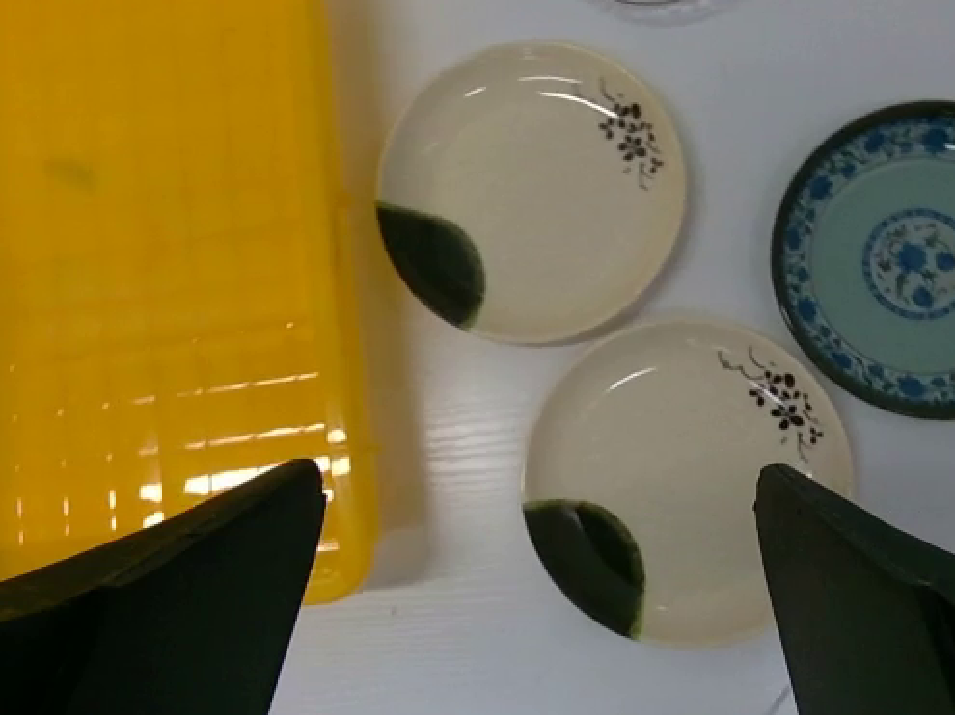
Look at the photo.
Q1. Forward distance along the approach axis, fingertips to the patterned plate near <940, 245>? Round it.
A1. Around 20 centimeters forward.

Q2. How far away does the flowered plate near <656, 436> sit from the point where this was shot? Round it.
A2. 36 centimeters from the camera.

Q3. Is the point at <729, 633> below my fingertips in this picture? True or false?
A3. True.

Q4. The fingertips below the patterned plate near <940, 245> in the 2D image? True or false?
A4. True.

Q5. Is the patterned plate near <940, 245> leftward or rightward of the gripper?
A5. That's right.

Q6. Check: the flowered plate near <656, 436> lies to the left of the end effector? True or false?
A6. false

